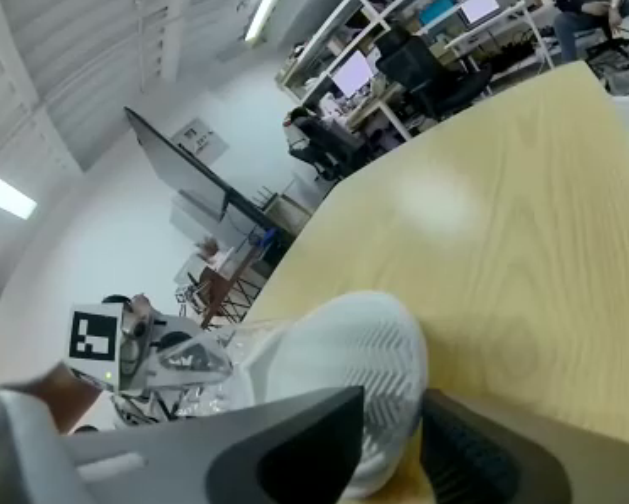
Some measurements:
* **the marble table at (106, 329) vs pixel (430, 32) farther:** marble table not found
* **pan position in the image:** not in the image
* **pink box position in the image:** no pink box visible
* **tabletop (x, y):** (536, 222)
* **pixel (430, 29) z distance from camera (feet):** 7
* **nearer of pixel (579, 159) and pixel (268, 241):** pixel (579, 159)
